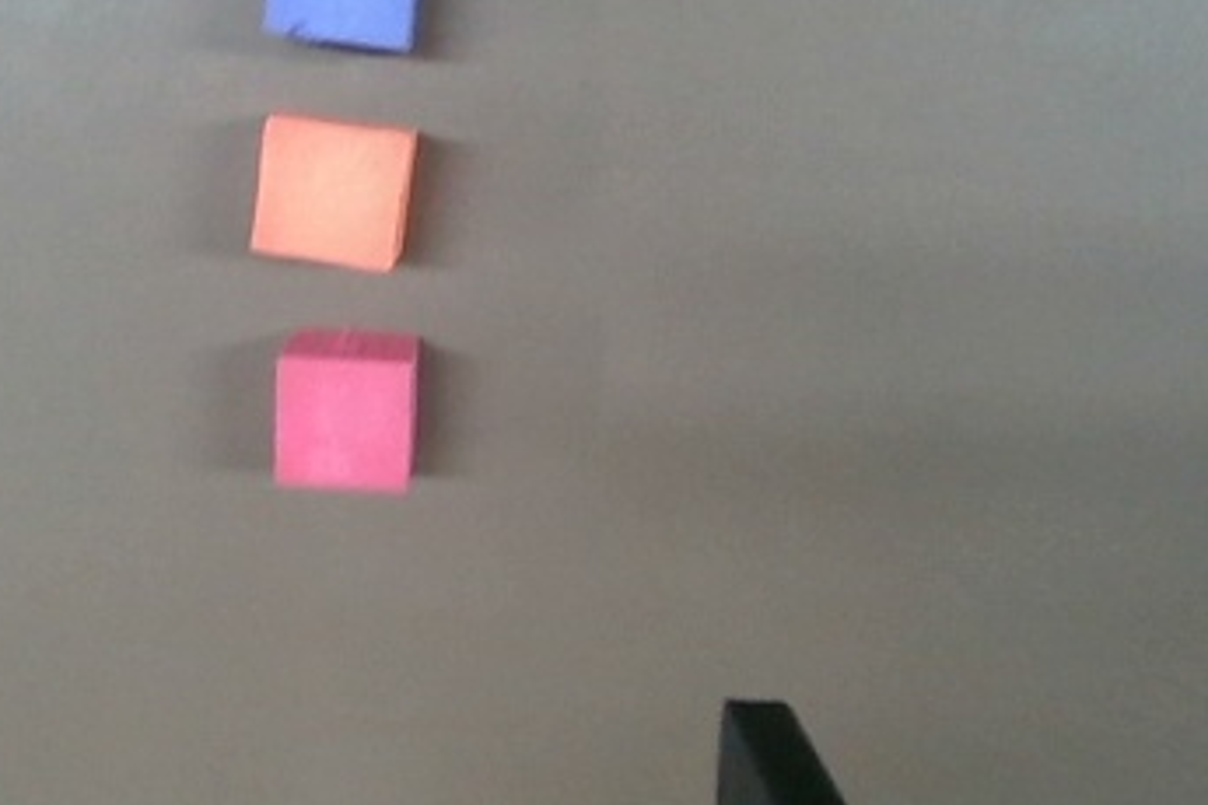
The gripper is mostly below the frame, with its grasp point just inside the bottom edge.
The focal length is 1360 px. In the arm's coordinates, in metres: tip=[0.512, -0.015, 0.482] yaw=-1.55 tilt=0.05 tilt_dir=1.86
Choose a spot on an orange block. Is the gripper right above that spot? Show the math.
Orange block: pixel (330, 176)
Spot straight below the gripper: (439, 289)
Offset right in the picture ≈ -0.045 m
Offset up in the picture ≈ 0.057 m
Picture right, in the arm's axes = (cos(yaw), sin(yaw)) = (cos(-1.55), sin(-1.55)) = (0.021, -1.000)
Picture up, in the arm's axes = (-sin(yaw), cos(yaw)) = (1.000, 0.021)
Move = offset right × picture right + offset up × picture up = -0.045 × (0.021, -1.000) + 0.057 × (1.000, 0.021) = (0.056, 0.046) m
Target = tip + move = (0.512, -0.015) + (0.056, 0.046) = (0.568, 0.031) m
Distance to move = √(0.056² + 0.046²) = 0.072 m
Lined up (within 0.02 m)? 0.072 ≥ 0.02, so no
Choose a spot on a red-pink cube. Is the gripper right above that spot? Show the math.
Red-pink cube: pixel (344, 379)
Spot straight below the gripper: (439, 289)
Offset right in the picture ≈ -0.041 m
Offset up in the picture ≈ -0.033 m
Picture right, in the arm's axes = (cos(yaw), sin(yaw)) = (cos(-1.55), sin(-1.55)) = (0.021, -1.000)
Picture up, in the arm's axes = (-sin(yaw), cos(yaw)) = (1.000, 0.021)
Move = offset right × picture right + offset up × picture up = -0.041 × (0.021, -1.000) + (-0.033) × (1.000, 0.021) = (-0.034, 0.040) m
Target = tip + move = (0.512, -0.015) + (-0.034, 0.040) = (0.478, 0.025) m
Distance to move = √((-0.034)² + 0.040²) = 0.052 m
Lined up (within 0.02 m)? 0.052 ≥ 0.02, so no
